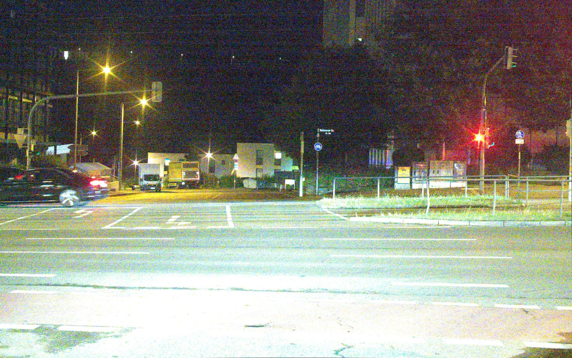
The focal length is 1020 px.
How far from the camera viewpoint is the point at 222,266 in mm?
15424

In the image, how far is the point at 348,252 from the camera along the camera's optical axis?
1782 centimetres

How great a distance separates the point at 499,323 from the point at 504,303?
1.71 m

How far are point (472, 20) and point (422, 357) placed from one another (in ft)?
149

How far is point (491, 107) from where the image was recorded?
51.7m

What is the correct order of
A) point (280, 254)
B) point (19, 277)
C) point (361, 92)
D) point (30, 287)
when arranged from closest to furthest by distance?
point (30, 287)
point (19, 277)
point (280, 254)
point (361, 92)

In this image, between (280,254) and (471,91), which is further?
(471,91)

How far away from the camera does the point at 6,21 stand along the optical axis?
65.6 metres

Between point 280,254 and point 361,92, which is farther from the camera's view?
point 361,92

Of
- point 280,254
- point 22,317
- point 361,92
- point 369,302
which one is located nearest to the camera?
point 22,317

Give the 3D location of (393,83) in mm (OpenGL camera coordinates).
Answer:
(6398, 5359, -59982)

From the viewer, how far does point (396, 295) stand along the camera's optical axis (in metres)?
12.5

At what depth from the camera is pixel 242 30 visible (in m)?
31.2

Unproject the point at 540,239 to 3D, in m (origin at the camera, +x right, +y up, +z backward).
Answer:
(5.10, -1.26, -20.32)

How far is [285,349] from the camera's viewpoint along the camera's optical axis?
8.71 m

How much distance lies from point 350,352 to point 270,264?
7274mm

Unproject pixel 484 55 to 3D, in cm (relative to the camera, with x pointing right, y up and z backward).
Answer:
(1041, 616, -5295)

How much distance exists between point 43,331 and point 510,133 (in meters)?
43.9

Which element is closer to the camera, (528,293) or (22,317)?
(22,317)

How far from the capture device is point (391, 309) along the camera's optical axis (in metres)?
11.2

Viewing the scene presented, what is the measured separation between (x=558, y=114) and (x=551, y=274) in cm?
4468

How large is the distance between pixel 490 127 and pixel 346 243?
33.1m

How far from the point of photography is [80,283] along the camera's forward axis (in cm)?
1309
